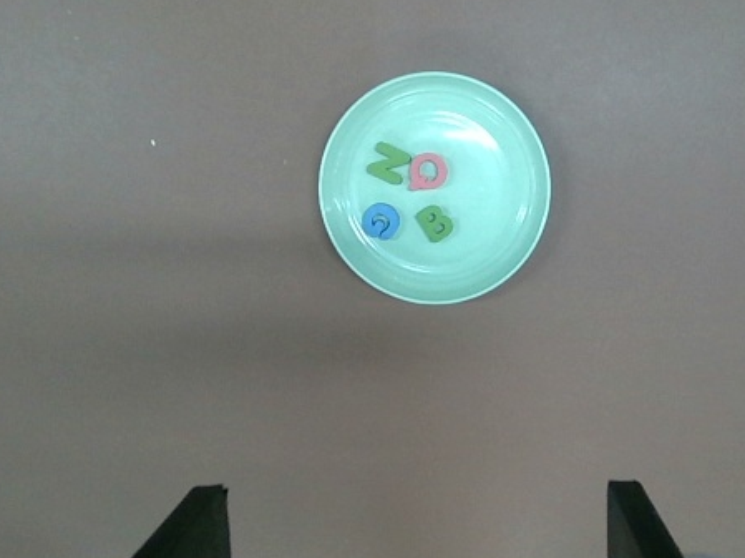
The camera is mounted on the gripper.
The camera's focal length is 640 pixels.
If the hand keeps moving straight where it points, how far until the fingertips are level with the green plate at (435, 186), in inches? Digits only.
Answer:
16.2
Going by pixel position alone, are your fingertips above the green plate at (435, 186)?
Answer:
no
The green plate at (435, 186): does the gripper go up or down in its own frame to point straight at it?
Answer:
up
